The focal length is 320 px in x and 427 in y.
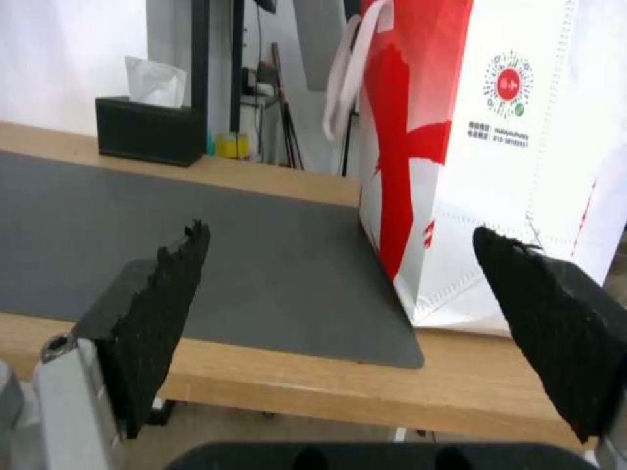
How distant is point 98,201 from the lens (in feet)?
1.70

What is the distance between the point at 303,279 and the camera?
0.43 m

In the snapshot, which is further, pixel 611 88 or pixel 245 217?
pixel 245 217

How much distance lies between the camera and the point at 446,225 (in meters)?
0.33

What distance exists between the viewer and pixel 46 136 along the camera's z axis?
2.483ft

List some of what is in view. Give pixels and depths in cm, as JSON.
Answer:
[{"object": "black tissue box", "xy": [149, 129], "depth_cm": 71.3}]

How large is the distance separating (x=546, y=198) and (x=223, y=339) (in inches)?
13.85

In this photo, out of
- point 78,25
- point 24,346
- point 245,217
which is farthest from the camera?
point 78,25

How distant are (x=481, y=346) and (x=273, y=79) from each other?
2.55 metres

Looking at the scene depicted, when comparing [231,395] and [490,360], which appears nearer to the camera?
[231,395]

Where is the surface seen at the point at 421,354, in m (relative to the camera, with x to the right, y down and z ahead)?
(0.117, 0.098, 0.348)

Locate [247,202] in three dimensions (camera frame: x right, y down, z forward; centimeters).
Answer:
(-13.0, -4.7, 61.3)

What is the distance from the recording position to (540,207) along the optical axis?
12.95 inches

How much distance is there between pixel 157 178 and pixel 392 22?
0.51m

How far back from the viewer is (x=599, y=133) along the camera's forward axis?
0.31 metres

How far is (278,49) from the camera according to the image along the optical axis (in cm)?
282.7

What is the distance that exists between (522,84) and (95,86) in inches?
38.02

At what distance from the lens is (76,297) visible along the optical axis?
332mm
